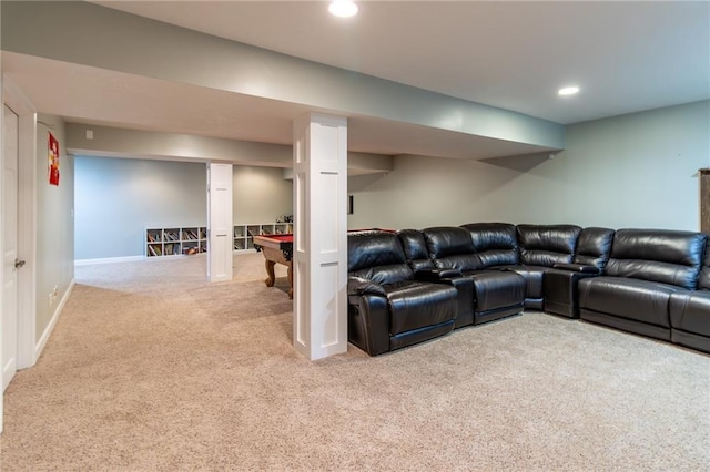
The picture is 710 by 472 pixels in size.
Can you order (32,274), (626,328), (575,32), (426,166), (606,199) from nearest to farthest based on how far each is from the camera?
1. (575,32)
2. (32,274)
3. (626,328)
4. (606,199)
5. (426,166)

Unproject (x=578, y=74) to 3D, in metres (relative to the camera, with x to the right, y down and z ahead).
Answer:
(1.99, -1.43, 3.23)

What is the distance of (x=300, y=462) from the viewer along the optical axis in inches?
73.0

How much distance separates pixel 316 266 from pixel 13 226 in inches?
90.4

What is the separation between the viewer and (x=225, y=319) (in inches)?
167

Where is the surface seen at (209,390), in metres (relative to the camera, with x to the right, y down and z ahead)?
(-1.04, 1.10, 2.59)

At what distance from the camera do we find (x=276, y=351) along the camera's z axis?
3301mm

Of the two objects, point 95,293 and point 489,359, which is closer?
point 489,359

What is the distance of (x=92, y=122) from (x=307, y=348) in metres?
4.35

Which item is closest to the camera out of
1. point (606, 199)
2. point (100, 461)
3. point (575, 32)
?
point (100, 461)

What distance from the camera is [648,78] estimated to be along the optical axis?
10.9 ft

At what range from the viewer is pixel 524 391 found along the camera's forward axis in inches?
101

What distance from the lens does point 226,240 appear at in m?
6.62

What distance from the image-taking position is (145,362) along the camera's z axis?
305 centimetres

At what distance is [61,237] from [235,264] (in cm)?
366

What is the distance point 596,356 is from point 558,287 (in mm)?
1246

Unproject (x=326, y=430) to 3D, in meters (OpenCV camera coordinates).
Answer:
(-0.17, 1.14, 2.12)

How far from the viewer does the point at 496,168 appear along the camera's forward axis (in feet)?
20.9

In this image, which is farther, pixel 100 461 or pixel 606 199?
pixel 606 199

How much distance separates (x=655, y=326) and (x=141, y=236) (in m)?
9.50

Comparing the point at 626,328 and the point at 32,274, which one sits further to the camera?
the point at 626,328

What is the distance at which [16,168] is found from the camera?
2785 millimetres

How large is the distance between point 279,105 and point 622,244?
4239 millimetres
